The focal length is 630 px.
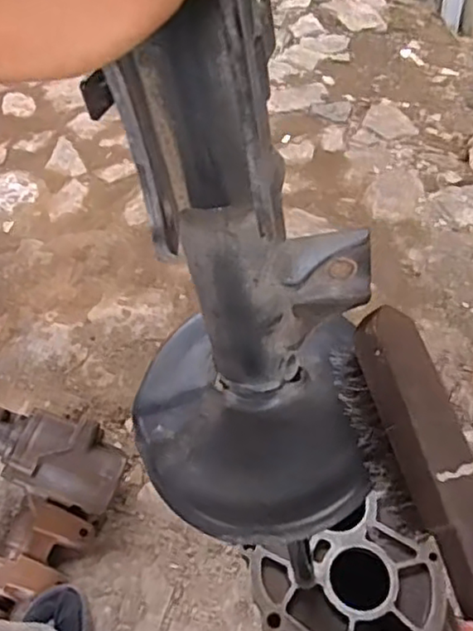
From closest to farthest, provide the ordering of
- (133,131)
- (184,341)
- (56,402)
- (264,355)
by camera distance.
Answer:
(133,131)
(264,355)
(184,341)
(56,402)

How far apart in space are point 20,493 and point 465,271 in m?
0.87

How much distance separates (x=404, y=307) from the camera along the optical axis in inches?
46.78

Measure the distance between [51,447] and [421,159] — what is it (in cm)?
102.9

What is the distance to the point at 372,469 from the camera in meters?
0.36

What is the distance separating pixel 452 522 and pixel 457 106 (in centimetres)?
148.1

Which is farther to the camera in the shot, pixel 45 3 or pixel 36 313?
pixel 36 313

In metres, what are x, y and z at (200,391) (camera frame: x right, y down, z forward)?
(-0.022, 0.047, 0.399)

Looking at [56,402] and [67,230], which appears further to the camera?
[67,230]

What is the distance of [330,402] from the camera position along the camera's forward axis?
1.264 ft

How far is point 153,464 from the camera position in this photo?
39.9 cm

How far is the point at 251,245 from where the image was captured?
0.988 feet

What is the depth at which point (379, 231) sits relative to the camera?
132.4 cm

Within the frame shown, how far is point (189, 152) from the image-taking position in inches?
10.16

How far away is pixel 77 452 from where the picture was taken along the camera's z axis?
91.1 centimetres

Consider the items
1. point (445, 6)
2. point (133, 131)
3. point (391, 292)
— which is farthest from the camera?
point (445, 6)

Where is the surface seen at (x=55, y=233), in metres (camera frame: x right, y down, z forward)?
(-0.393, -0.180, 1.364)

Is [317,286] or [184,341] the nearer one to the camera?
[317,286]

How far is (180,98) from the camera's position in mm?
239

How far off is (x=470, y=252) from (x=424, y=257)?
87mm

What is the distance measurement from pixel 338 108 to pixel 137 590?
119.6cm

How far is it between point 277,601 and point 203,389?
1.087ft

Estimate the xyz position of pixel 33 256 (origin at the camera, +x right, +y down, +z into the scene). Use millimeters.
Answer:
(-431, -126, 1333)
